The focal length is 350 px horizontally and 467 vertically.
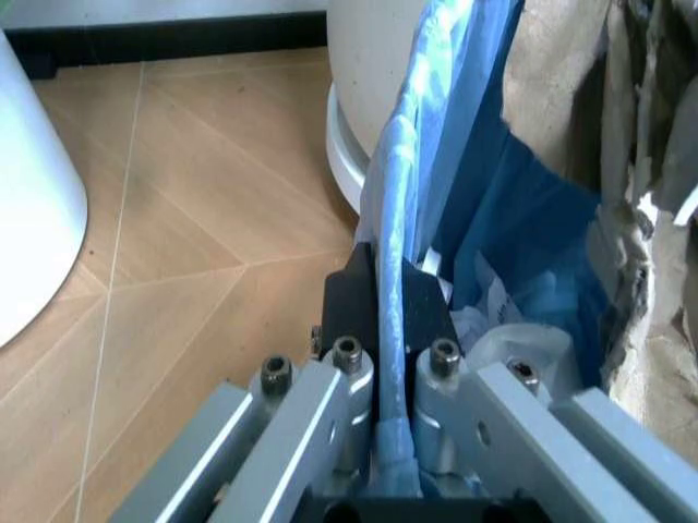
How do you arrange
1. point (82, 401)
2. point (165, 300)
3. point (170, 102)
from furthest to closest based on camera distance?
1. point (170, 102)
2. point (165, 300)
3. point (82, 401)

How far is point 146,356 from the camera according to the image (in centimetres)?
47.4

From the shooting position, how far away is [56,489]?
0.397 metres

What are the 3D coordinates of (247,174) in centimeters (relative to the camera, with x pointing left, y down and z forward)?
(17.8, -11.7, 63.2)

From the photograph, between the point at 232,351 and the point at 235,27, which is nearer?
the point at 232,351

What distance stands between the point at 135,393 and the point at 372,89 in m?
0.411

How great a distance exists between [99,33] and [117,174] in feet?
0.880

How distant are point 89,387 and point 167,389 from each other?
0.317 ft

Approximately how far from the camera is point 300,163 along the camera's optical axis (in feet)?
2.144

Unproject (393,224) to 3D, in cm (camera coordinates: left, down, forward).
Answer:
(-1.4, -0.8, 10.4)

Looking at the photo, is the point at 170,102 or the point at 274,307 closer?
the point at 274,307

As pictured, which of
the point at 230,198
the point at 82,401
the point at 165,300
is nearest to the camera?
the point at 82,401

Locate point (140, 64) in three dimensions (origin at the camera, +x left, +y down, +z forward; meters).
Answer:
(0.438, -0.315, 0.743)

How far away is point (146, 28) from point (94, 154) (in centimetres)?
23.7

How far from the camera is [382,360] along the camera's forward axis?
0.097 m

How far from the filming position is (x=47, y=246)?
468mm

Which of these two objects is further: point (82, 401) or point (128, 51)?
point (128, 51)

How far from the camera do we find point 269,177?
2.081ft

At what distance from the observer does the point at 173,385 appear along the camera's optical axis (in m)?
0.461

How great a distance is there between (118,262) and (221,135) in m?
0.253

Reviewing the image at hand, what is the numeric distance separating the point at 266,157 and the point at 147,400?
36.3 centimetres

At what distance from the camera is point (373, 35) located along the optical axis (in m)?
0.366

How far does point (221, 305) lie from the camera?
518mm
